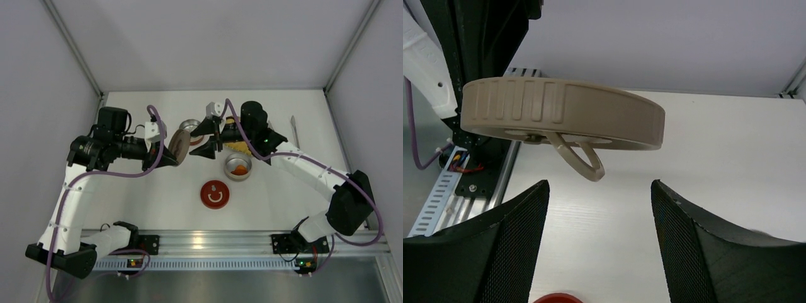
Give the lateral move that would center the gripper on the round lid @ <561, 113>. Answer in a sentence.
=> Centering the tool tip on the round lid @ <561, 113> calls for a sideways translation of 1.3cm to the left.
